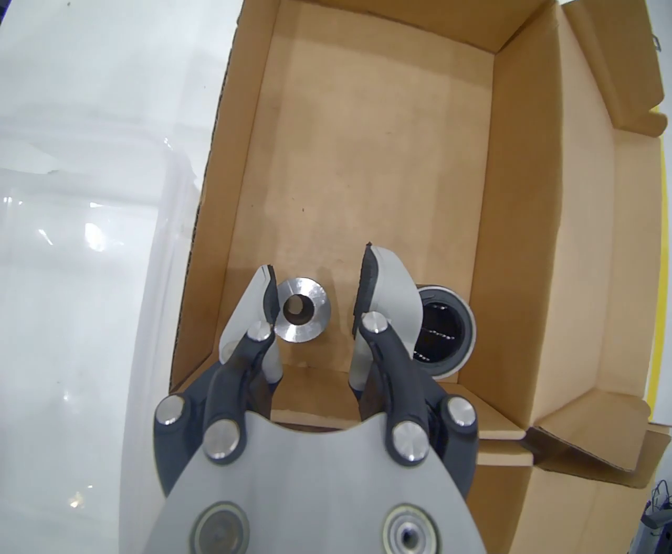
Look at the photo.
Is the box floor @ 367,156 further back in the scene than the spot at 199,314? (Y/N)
Y

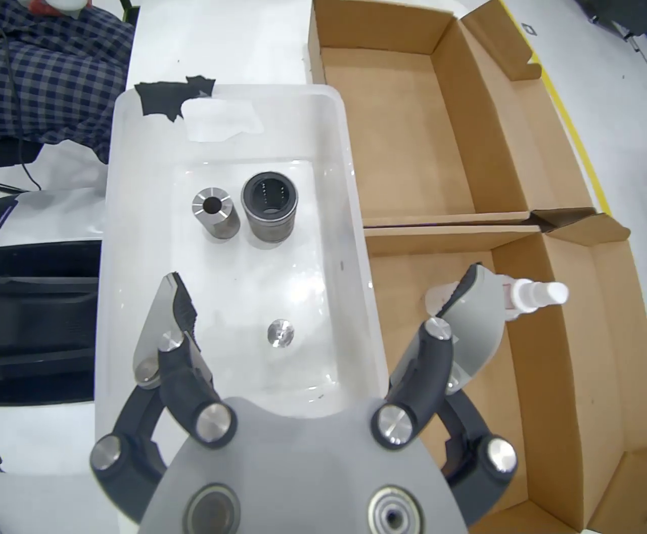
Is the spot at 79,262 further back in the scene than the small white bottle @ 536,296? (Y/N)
Y

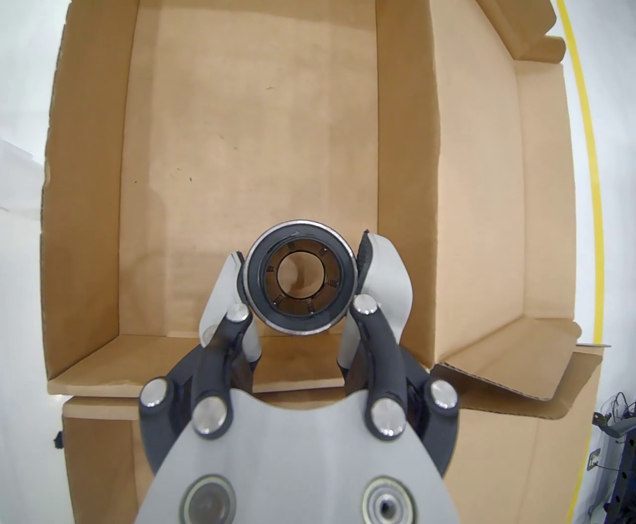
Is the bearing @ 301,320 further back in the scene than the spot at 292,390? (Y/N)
N

